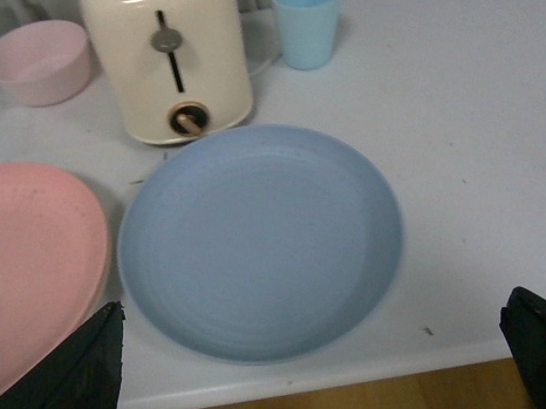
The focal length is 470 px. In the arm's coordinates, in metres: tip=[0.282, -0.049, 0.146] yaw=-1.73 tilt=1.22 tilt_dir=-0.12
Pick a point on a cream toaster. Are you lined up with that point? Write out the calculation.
Cream toaster: at (164, 31)
Spot straight below the gripper: below the picture
Offset right in the picture: about -0.092 m
Offset up in the picture: about 0.282 m
Picture right, in the arm's axes = (cos(yaw), sin(yaw)) = (cos(-1.73), sin(-1.73)) = (-0.159, -0.987)
Picture up, in the arm's axes = (-sin(yaw), cos(yaw)) = (0.987, -0.159)
Move = offset right * picture right + offset up * picture up = -0.092 * (-0.159, -0.987) + 0.282 * (0.987, -0.159) = (0.293, 0.046) m
New position = tip + move = (0.282, -0.049) + (0.293, 0.046) = (0.575, -0.003) m
Distance to move = sqrt(0.293^2 + 0.046^2) = 0.297 m
Lined up (within 0.02 m)? 0.297 >= 0.02, so no
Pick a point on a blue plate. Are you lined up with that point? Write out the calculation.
Blue plate: at (259, 243)
Spot straight below the gripper: below the picture
Offset right in the picture: about -0.029 m
Offset up in the picture: about 0.172 m
Picture right, in the arm's axes = (cos(yaw), sin(yaw)) = (cos(-1.73), sin(-1.73)) = (-0.159, -0.987)
Picture up, in the arm's axes = (-sin(yaw), cos(yaw)) = (0.987, -0.159)
Move = offset right * picture right + offset up * picture up = -0.029 * (-0.159, -0.987) + 0.172 * (0.987, -0.159) = (0.174, 0.001) m
New position = tip + move = (0.282, -0.049) + (0.174, 0.001) = (0.456, -0.048) m
Distance to move = sqrt(0.174^2 + 0.001^2) = 0.174 m
Lined up (within 0.02 m)? 0.174 >= 0.02, so no
